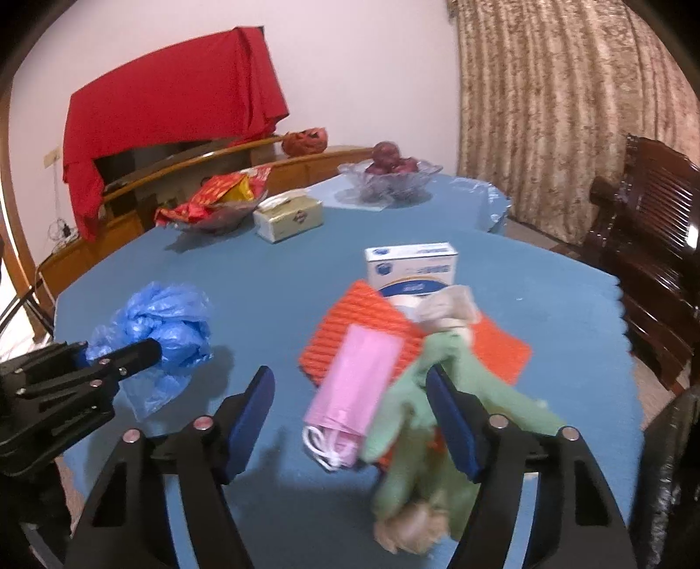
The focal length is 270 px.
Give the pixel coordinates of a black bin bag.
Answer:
(674, 464)

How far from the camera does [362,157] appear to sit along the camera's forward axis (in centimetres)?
133.8

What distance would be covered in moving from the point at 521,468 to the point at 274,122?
4.827ft

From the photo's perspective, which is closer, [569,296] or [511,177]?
[569,296]

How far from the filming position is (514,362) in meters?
0.183

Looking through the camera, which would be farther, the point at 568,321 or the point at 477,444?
the point at 568,321

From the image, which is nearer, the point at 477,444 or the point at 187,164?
the point at 477,444

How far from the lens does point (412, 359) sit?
17.6 cm

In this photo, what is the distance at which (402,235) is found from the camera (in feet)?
1.509

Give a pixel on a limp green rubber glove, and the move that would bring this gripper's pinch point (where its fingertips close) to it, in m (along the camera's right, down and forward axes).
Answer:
(420, 412), offset (0.039, 0.029, 0.013)

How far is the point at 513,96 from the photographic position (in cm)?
135.5

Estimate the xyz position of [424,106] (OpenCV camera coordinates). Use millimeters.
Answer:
(607, -1575, 1737)

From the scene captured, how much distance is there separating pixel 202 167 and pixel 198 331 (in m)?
1.510

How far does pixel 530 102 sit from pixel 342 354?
232.1 cm

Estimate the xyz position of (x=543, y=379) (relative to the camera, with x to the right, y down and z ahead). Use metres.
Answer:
(0.181, 0.076, 0.196)

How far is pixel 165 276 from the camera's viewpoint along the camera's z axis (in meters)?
0.430

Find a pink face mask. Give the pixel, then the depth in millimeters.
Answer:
[359, 390], 157 millimeters

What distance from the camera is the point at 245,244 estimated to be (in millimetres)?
501

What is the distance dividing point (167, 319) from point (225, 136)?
1276mm

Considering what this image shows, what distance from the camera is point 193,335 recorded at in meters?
0.165
